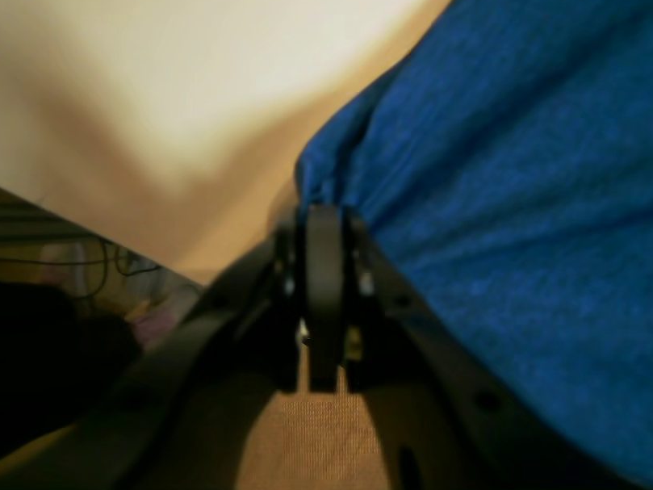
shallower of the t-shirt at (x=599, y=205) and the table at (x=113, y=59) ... the t-shirt
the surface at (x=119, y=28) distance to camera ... 19.5 centimetres
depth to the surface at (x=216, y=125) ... 18.2 centimetres
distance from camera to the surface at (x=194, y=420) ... 6.7 centimetres
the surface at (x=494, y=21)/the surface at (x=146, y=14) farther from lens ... the surface at (x=146, y=14)
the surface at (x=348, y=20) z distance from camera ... 16.6 centimetres
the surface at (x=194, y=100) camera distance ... 18.5 centimetres
